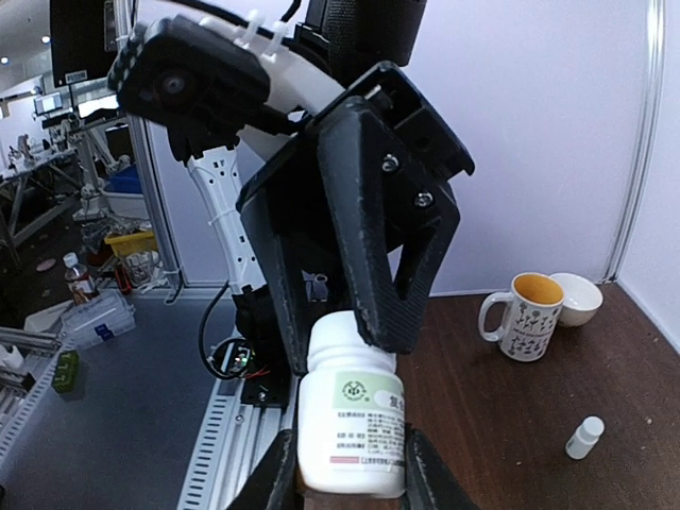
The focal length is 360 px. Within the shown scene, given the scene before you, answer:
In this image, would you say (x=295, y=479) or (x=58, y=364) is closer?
(x=295, y=479)

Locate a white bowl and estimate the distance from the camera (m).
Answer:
(579, 298), 0.563 m

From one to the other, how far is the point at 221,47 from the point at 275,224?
0.068 metres

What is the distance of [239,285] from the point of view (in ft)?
1.474

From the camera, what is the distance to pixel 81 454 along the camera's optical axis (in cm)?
36.2

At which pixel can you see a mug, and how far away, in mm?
(519, 316), 482 mm

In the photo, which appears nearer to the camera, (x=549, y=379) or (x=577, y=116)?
(x=549, y=379)

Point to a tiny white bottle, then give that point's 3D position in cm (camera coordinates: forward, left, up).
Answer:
(582,438), at (33.4, -29.0, -22.7)

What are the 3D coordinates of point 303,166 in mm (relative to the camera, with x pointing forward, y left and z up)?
(141, 17, 34)

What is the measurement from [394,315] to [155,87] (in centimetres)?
10.5

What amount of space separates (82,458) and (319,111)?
1.796ft

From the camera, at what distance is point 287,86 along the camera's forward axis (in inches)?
5.26

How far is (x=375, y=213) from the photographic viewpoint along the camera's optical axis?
10.7cm

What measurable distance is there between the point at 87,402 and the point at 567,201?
970 millimetres

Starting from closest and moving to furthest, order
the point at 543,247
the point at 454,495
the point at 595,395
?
1. the point at 454,495
2. the point at 595,395
3. the point at 543,247

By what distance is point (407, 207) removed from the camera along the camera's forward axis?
0.442ft

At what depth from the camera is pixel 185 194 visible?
648 mm

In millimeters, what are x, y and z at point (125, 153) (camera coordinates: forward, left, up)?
(1089, 782, 352)

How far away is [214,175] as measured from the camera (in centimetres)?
44.1

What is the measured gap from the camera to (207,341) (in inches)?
23.15
